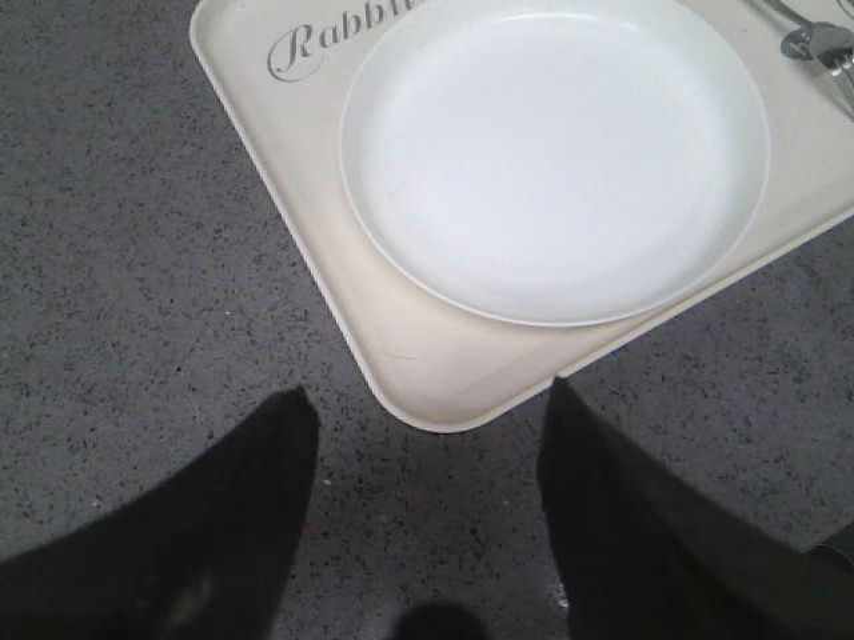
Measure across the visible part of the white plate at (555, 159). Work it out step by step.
Physical size ≈ 18.3 cm
Edges: (342, 162), (767, 162)
Size in pixels = 767 - 342 = 425 px
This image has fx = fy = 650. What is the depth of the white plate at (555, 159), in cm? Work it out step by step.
Depth = focal length * physical size / size in pixels = 650 * 18.3 / 425 = 28.0 cm
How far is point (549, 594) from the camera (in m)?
0.235
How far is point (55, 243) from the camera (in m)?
0.308
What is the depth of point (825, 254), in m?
0.278
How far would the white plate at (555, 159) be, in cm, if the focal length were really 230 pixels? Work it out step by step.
Depth = focal length * physical size / size in pixels = 230 * 18.3 / 425 = 9.9 cm
